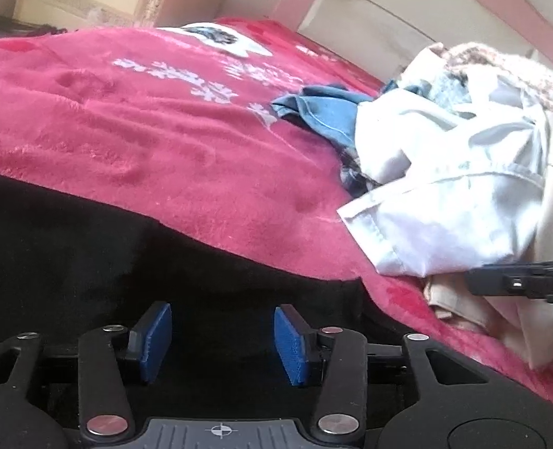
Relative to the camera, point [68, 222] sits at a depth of 6.6 in.
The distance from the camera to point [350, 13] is 39.1 in.
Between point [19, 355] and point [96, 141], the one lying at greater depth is point [96, 141].
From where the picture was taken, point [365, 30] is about 39.6 in away.
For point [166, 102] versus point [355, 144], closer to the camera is point [166, 102].
